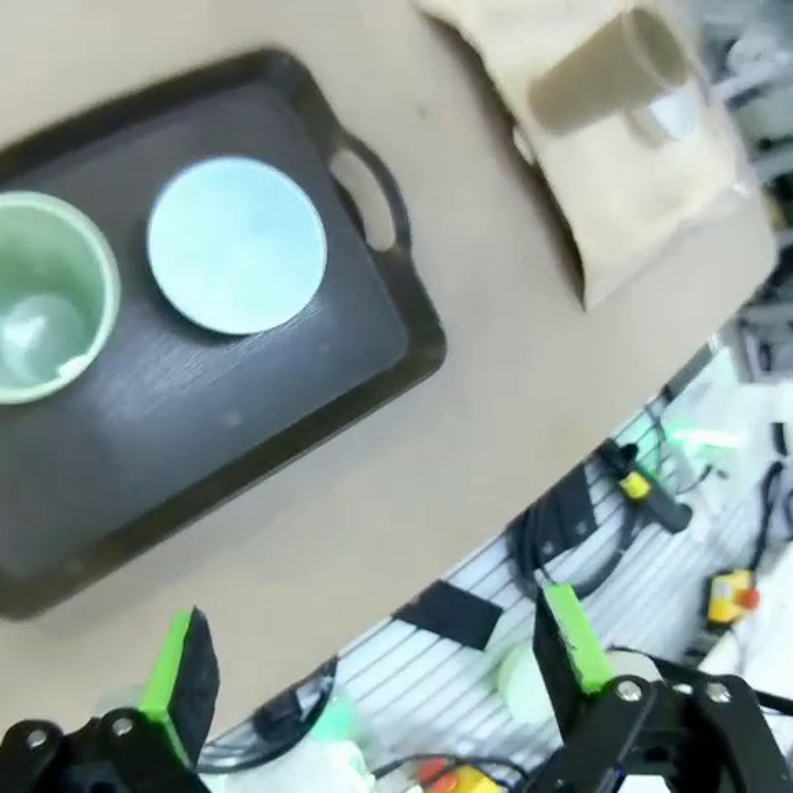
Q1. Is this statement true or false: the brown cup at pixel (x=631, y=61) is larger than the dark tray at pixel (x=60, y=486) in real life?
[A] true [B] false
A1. B

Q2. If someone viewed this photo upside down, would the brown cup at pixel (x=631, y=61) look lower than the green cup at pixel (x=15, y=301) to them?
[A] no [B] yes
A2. B

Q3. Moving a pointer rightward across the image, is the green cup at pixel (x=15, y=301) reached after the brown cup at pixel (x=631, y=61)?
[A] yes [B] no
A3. B

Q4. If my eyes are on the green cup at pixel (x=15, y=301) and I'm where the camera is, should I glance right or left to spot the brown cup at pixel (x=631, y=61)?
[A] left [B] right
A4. B

